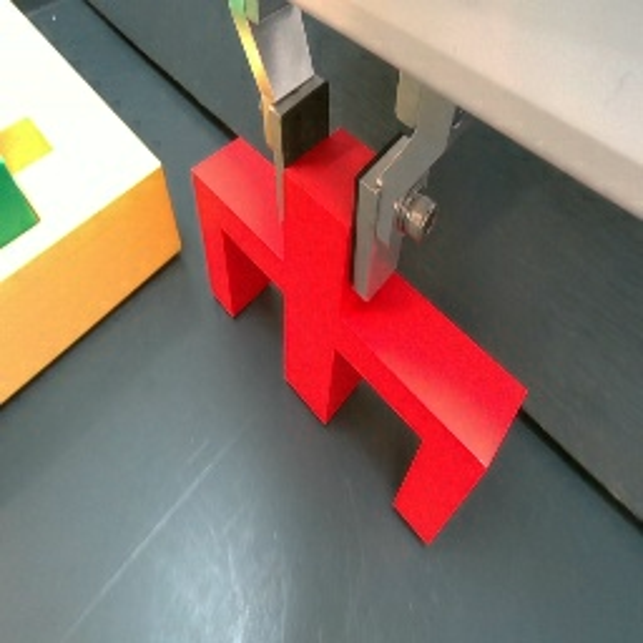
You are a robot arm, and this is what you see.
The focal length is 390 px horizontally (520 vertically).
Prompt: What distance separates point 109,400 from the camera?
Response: about 8.1 in

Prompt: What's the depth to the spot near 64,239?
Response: about 7.2 in

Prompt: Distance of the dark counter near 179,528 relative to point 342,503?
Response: about 3.0 in

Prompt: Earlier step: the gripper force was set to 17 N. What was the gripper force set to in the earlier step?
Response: The gripper force was set to 17 N.

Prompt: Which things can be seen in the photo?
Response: Gripper, red block, yellow-orange block with pale top, green piece, dark surface

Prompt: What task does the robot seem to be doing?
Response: Gripping a block to move it

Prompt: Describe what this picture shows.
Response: A two-fingered metal gripper holds the middle of a red three-legged block on a dark surface, beside a yellow-orange block with a pale top.

